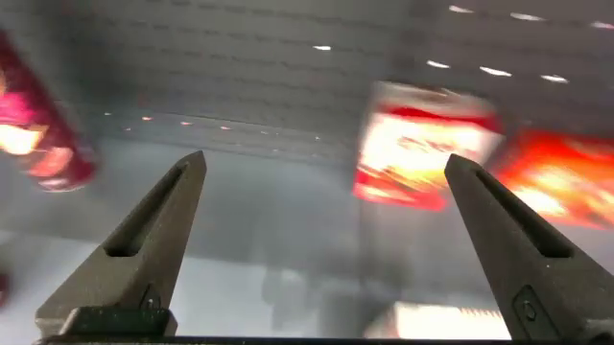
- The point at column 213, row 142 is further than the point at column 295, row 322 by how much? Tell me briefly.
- It's 139 millimetres farther away.
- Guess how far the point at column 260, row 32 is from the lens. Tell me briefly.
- The point at column 260, row 32 sits about 319 millimetres away.
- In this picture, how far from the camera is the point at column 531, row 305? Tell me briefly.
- Approximately 76 millimetres.
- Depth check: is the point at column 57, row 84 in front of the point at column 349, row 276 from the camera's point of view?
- no
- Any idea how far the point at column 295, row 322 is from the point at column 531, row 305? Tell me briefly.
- Somewhere around 274 millimetres.
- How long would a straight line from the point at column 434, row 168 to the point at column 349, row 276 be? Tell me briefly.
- The distance is about 154 millimetres.
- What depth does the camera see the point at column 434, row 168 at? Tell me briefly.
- Somewhere near 351 millimetres.
